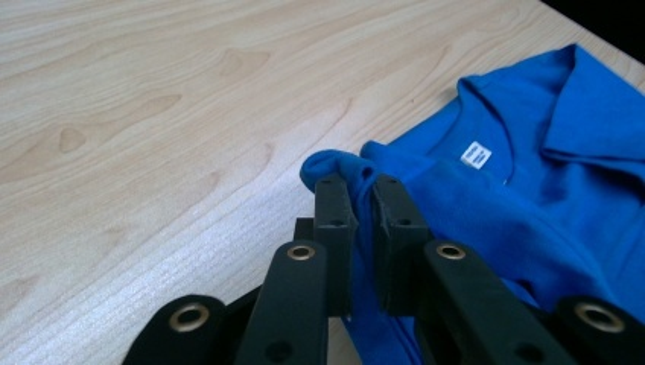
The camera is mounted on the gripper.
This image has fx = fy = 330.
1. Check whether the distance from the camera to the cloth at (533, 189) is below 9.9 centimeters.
no
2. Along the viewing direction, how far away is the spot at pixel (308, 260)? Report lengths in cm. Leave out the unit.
6.8
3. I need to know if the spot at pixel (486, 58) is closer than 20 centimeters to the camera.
no
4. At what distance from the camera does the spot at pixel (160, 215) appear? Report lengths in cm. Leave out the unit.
15.1
